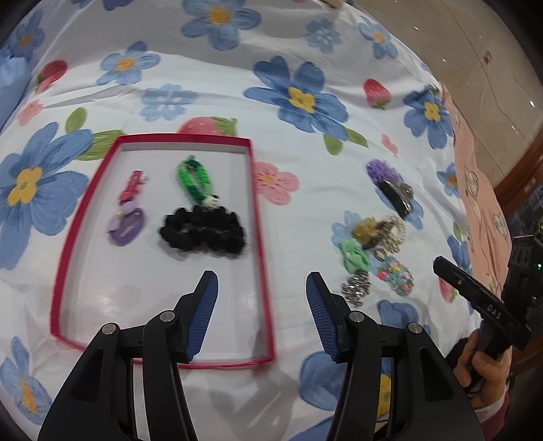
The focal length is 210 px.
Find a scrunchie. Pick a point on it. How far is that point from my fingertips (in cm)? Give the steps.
Where the fingertips would meet: at (261, 277), depth ≈ 13.1 cm
Scrunchie: at (204, 232), depth ≈ 20.4 cm
Ahead = object depth − fingertip depth = 20.4 − 13.1 = 7.3 cm
Right of the fingertips ≈ -5.7 cm
Down from the fingertips ≈ -2.5 cm
Distance = √(ahead² + right² + down²) = √(7.3² + (-5.7)² + (-2.5)²) = 9.6 cm
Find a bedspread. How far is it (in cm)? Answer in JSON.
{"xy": [305, 176], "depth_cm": 32.0}
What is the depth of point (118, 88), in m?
0.279
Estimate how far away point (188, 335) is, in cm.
6.8
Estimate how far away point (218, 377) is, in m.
0.127
